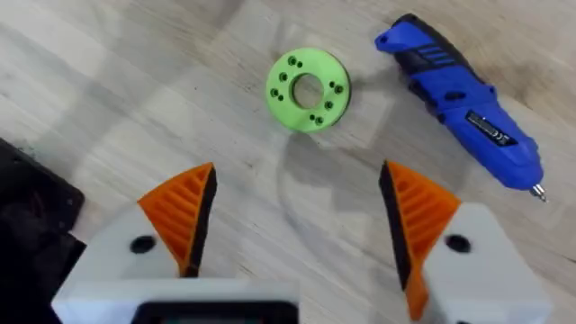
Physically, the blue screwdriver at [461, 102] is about 20 centimeters in length.
